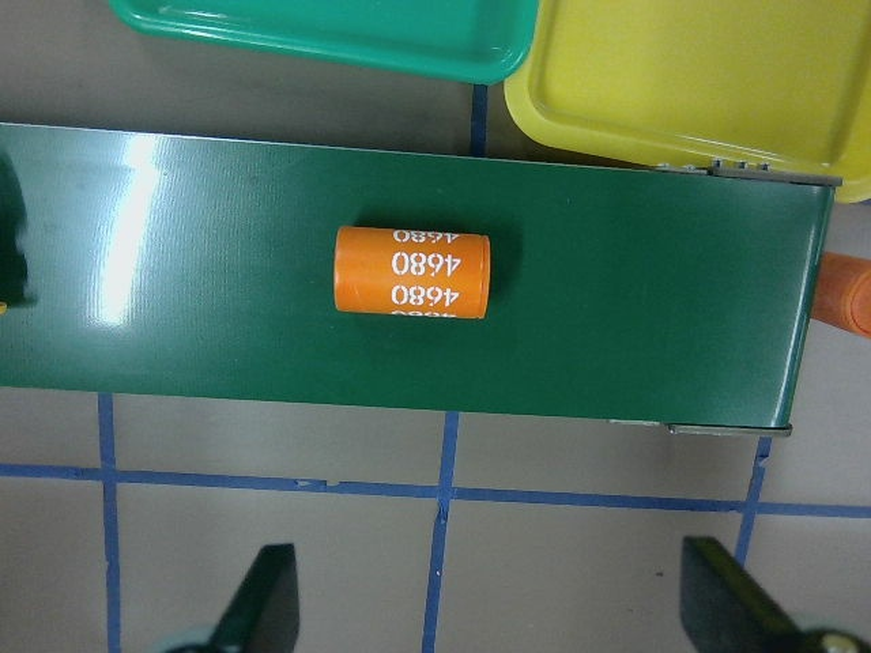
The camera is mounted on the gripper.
### How much do the fingers need to go left or right to get in line with the plain orange cylinder located at (415, 272)?
Left: 0.9 inches.

### From where this photo was taken, how far away is the plain orange cylinder located at (415, 272)?
Approx. 12.6 inches.

### Homework: in the wrist camera image, how far above or below the gripper axis is the plain orange cylinder located at (415, 272)?
Up: 2.6 inches.

